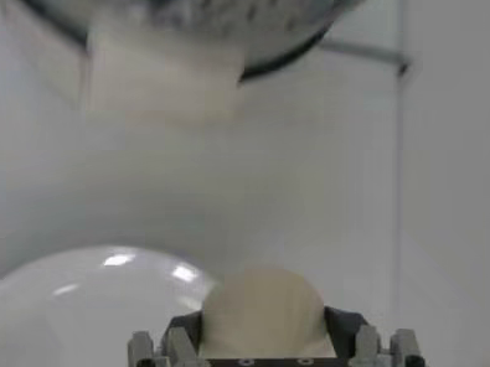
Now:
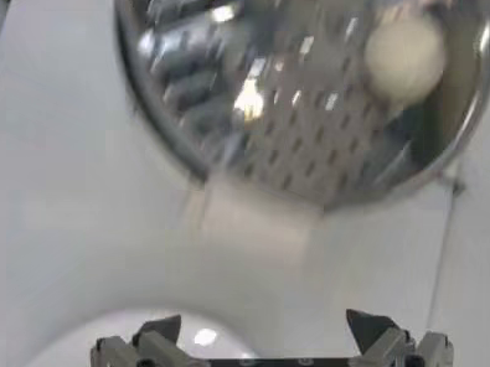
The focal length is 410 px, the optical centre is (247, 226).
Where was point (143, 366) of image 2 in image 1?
on the gripper
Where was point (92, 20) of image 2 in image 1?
out of view
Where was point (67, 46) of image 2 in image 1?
out of view
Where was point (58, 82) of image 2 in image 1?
out of view
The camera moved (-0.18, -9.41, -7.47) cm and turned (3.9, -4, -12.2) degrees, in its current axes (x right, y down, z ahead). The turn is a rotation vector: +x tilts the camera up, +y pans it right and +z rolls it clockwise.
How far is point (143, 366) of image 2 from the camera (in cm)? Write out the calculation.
In image 1: it moves with the camera, so can't triangulate
Depth ≈ 15.1 cm
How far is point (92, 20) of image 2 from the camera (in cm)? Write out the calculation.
In image 1: out of view, so can't triangulate
Depth ≈ 45.2 cm
